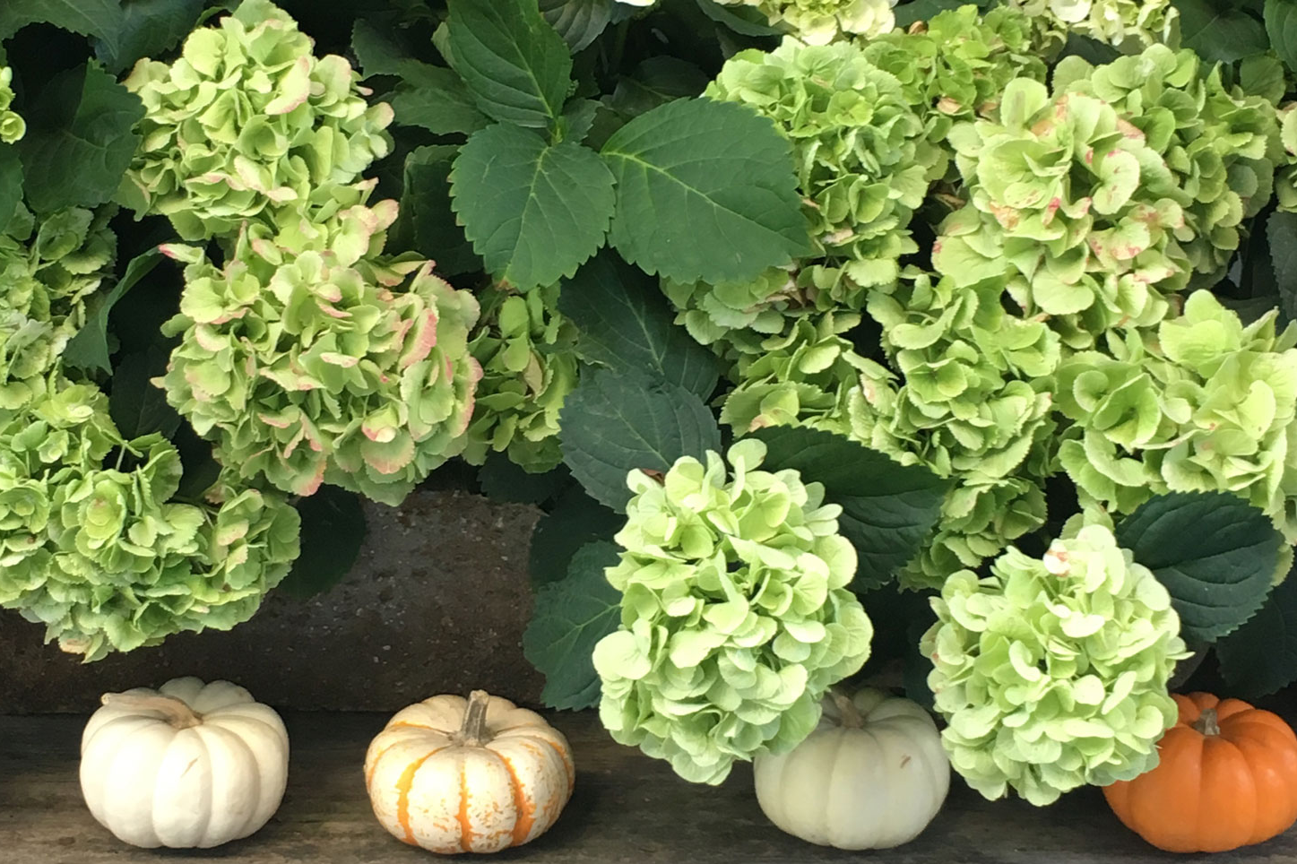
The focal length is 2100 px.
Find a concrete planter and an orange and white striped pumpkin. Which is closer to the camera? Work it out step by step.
Concrete planter: pixel (324, 642), depth ≈ 99.9 cm
Orange and white striped pumpkin: pixel (469, 774), depth ≈ 86.7 cm
Depths: 86.7 < 99.9
Closer to the camera: orange and white striped pumpkin
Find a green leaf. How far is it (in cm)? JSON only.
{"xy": [704, 193], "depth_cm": 83.7}
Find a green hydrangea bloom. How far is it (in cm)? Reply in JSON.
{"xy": [108, 532], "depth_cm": 83.8}
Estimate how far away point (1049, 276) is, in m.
0.829
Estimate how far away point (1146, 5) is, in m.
0.891
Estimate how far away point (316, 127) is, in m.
0.848
